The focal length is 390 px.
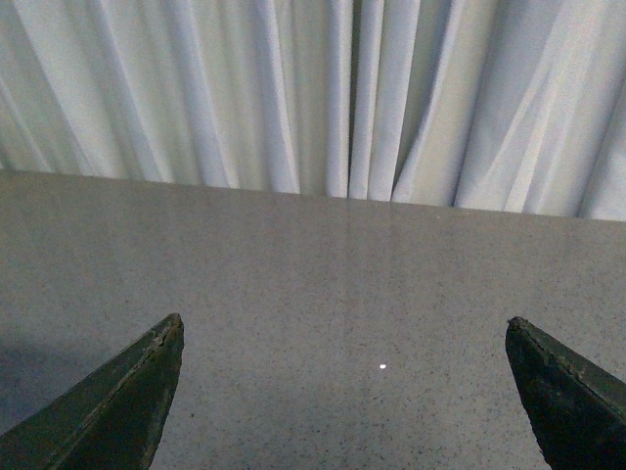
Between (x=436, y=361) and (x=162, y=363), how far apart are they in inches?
13.40

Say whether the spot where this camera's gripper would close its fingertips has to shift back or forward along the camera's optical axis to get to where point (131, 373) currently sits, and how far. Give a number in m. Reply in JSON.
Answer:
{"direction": "back", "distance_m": 0.025}

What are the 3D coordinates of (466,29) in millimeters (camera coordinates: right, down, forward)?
(195, -268, 494)

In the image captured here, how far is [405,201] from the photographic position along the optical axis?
64.8cm

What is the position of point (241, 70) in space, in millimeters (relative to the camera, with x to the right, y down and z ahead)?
(-116, -270, 622)

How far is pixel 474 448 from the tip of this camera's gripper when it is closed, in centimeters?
27.5

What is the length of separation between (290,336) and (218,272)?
15.0cm

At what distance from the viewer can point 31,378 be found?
374 millimetres

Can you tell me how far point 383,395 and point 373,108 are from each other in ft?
1.316

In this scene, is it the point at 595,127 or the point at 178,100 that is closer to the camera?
the point at 595,127

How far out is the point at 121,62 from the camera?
0.630 metres

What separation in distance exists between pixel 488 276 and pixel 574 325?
105mm

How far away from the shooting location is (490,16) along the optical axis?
48.7 cm

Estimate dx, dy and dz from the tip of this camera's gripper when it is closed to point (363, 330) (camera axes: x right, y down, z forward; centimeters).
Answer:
(4.5, 7.4, 31.4)

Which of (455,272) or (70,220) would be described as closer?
(455,272)

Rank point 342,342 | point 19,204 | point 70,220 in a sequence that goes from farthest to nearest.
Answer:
point 19,204, point 70,220, point 342,342

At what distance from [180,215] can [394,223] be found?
13.67 inches

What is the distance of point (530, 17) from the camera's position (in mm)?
452

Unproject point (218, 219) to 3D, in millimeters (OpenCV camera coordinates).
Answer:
(-152, -32, 626)

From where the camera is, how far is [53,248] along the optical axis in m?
0.565

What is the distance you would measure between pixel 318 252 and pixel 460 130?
0.283 meters

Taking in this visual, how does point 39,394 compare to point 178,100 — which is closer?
point 39,394

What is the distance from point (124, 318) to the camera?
1.442 ft

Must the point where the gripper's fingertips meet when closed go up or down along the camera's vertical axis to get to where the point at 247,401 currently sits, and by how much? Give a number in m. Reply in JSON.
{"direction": "down", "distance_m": 0.122}

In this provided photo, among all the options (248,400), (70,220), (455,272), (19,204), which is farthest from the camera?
(19,204)

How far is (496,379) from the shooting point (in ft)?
1.171

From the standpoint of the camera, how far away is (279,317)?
433 mm
